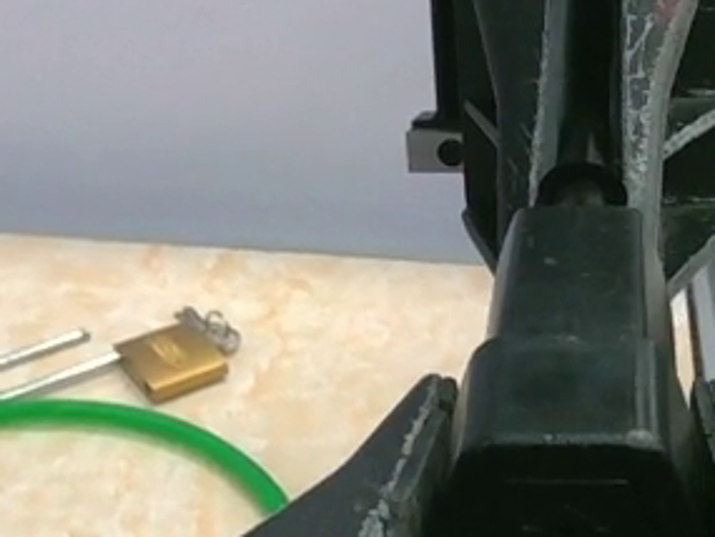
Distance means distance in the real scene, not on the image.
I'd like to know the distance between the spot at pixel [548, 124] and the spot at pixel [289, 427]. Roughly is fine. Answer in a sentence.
The segment joining the spot at pixel [548, 124] and the spot at pixel [289, 427] has a length of 47 centimeters.
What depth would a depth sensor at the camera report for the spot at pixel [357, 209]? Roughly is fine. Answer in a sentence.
The spot at pixel [357, 209] has a depth from the camera of 83 centimeters.
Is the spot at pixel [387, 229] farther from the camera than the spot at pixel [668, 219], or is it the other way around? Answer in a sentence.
Of the spot at pixel [387, 229] and the spot at pixel [668, 219], the more remote from the camera is the spot at pixel [387, 229].
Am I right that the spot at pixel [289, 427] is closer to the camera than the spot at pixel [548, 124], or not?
Nope.
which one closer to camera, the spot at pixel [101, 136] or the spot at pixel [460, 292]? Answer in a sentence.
When the spot at pixel [101, 136] and the spot at pixel [460, 292] are compared by distance to the camera, the closer is the spot at pixel [460, 292].
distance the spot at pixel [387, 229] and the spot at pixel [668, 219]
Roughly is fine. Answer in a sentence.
The Euclidean distance from the spot at pixel [387, 229] to the spot at pixel [668, 219] measures 64 centimeters.
